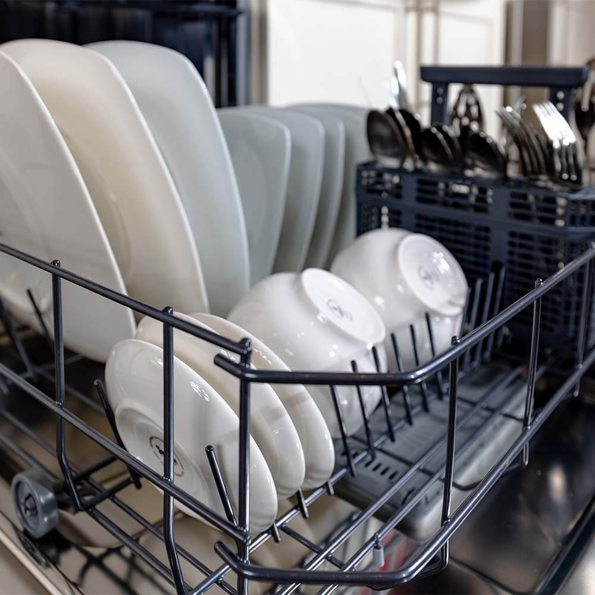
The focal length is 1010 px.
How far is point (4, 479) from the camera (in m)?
0.849
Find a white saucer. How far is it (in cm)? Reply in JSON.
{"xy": [189, 430], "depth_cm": 66.6}
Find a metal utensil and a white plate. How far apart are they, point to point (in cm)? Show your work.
Metal utensil: at (566, 141), depth ≈ 93.0 cm
White plate: at (192, 160), depth ≈ 89.3 cm
Gap across the image ≈ 34.3 cm
Depth gap = 93.0 - 89.3 = 3.7 cm
Straight-line distance = sqrt(gap across the image^2 + depth gap^2) = sqrt(34.3^2 + 3.7^2) = 34.5 cm
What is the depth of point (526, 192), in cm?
92.3
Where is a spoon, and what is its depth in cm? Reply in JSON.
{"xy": [385, 138], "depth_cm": 105.0}
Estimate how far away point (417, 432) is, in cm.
87.6
